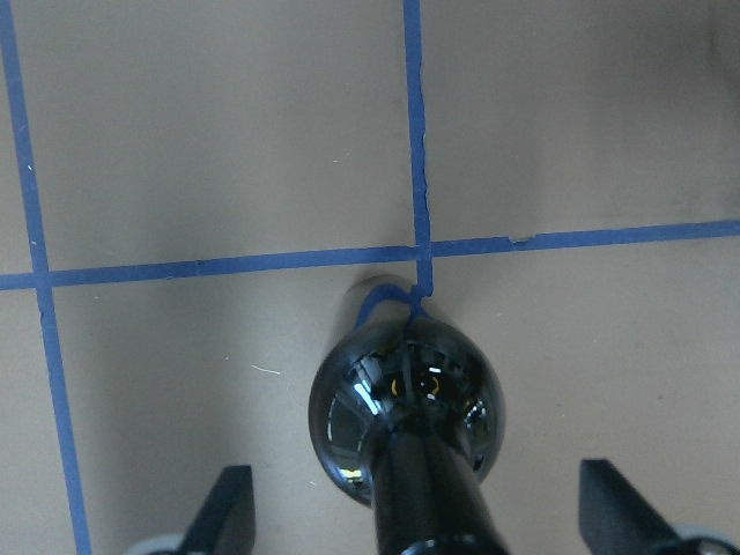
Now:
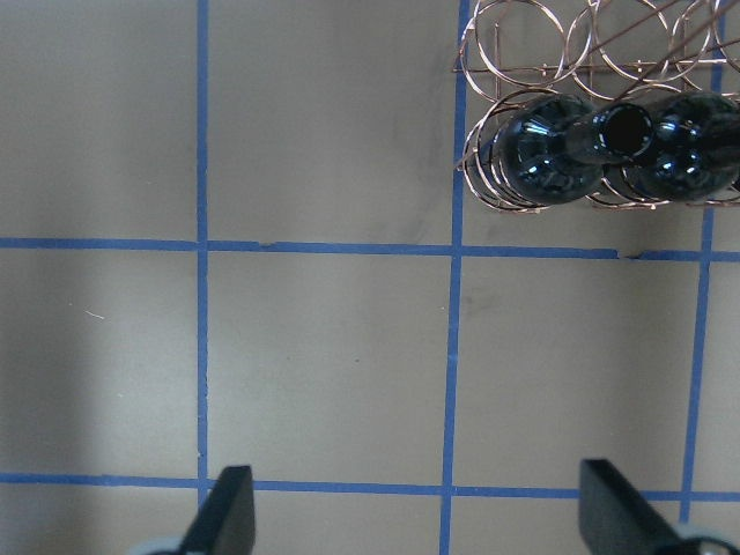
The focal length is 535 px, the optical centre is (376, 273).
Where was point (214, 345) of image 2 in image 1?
hidden
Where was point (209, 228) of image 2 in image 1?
[433, 223]
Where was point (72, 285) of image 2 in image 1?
[225, 329]
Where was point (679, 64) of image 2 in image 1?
out of view
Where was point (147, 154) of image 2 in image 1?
[329, 116]
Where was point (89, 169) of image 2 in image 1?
[239, 147]
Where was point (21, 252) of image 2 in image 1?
[141, 287]
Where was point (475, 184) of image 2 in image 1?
out of view
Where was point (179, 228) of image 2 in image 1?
[386, 227]
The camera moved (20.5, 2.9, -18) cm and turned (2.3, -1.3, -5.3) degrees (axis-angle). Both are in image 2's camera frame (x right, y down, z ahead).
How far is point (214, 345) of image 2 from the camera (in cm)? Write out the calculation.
Same point in image 1: hidden, so can't triangulate
Depth by eye ≈ 52.5 cm
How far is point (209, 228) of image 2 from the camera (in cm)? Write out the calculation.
Same point in image 1: (433, 223)
Lens distortion: small
Corrected for the turn = (433, 223) rotated by (-2.3, 1.3, 5.3) degrees = (449, 250)
Shift in x = 449 - 209 = 240 px
Pixels from centre = 449 - 376 = 73 px
Depth = (focal length * move right - pixels from centre * move ahead) / shift = (535 * 20.5 - 73 * (-18)) / 240 = (10967.5 - (-1314)) / 240 = 12281.5 / 240 = 51.2 cm
